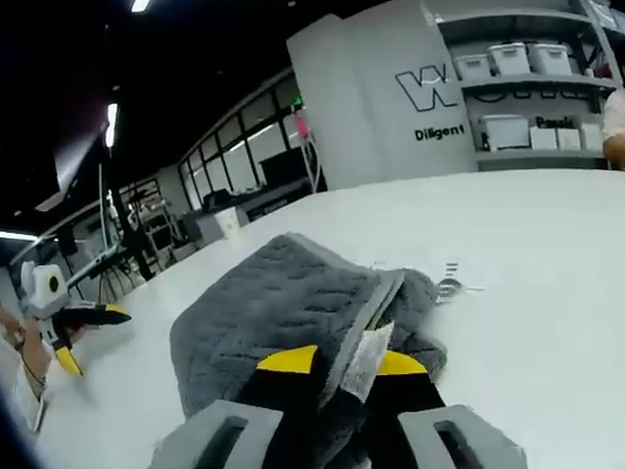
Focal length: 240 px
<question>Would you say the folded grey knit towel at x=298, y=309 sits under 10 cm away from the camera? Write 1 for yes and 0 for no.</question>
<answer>0</answer>
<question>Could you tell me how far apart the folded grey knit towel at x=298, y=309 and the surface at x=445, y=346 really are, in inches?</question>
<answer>4.4 in</answer>
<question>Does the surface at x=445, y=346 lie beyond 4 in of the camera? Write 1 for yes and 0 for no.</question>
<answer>1</answer>
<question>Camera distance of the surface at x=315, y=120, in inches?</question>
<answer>98.9 in</answer>
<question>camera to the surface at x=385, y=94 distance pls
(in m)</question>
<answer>2.091 m</answer>
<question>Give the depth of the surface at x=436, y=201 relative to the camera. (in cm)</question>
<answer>47.0 cm</answer>
